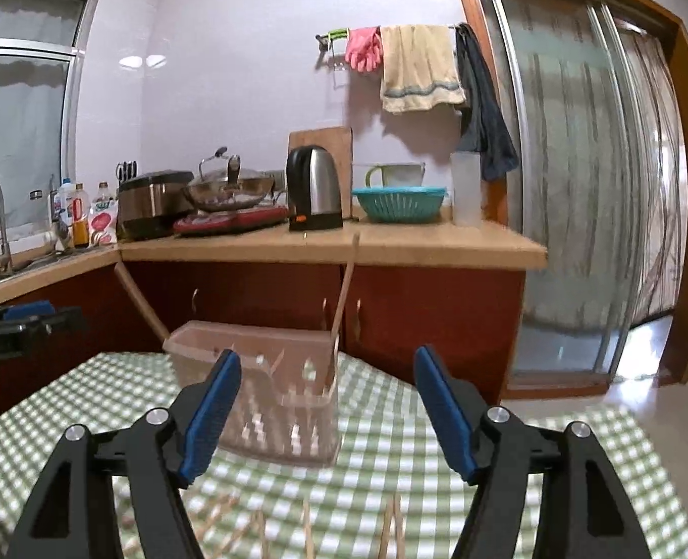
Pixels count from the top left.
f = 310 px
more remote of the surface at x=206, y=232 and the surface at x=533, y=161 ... surface at x=533, y=161
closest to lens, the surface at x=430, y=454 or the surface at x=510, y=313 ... surface at x=430, y=454
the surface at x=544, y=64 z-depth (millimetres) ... 959
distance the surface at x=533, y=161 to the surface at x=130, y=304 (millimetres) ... 1693
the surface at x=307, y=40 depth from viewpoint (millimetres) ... 990
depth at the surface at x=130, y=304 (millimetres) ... 843
